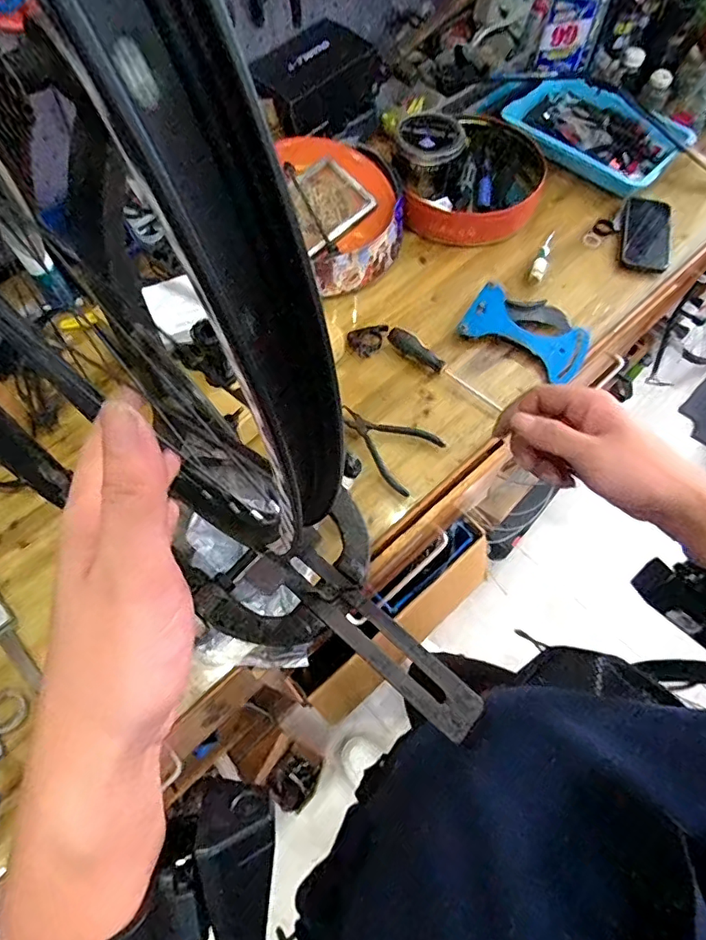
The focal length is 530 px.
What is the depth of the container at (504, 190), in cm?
96.4
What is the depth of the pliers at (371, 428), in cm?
75.7
